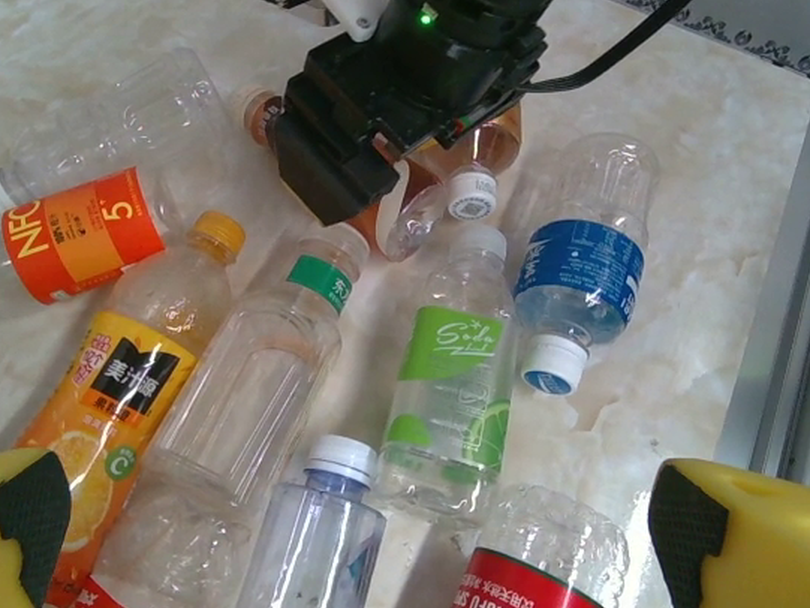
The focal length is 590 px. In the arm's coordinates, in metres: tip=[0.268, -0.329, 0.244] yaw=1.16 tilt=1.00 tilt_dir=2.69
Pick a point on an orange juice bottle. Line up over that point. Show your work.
Orange juice bottle: at (162, 315)
Going straight down, the gripper lands at: (331, 571)
Error right in the picture ≈ -0.087 m
Error up in the picture ≈ 0.112 m
Picture right, in the arm's axes = (cos(yaw), sin(yaw)) = (cos(1.16), sin(1.16)) = (0.399, 0.917)
Picture up, in the arm's axes = (-sin(yaw), cos(yaw)) = (-0.917, 0.399)
Move = error right × picture right + error up × picture up = -0.087 × (0.399, 0.917) + 0.112 × (-0.917, 0.399) = (-0.137, -0.035) m
Goal = tip + move = (0.268, -0.329) + (-0.137, -0.035) = (0.131, -0.364) m
Length of the move = √((-0.137)² + (-0.035)²) = 0.141 m
Lined up before the move (within 0.02 m)? 0.141 ≥ 0.02, so no
